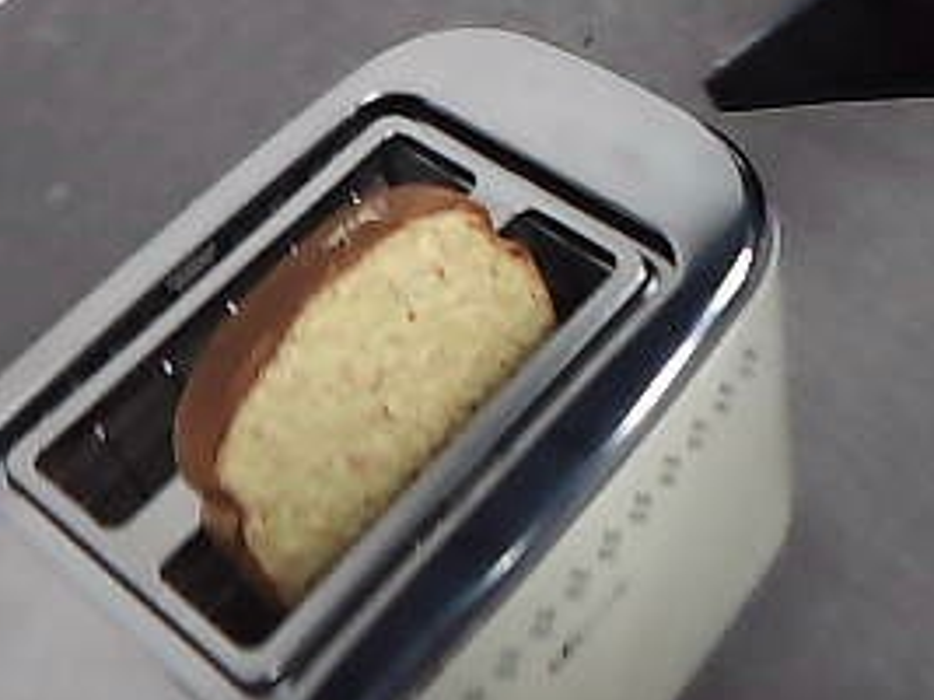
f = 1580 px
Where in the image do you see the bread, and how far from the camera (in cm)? 369,383, 39.6cm
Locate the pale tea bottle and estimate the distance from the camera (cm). There isn't a pale tea bottle in this view.
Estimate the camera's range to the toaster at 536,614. ~39.8cm.
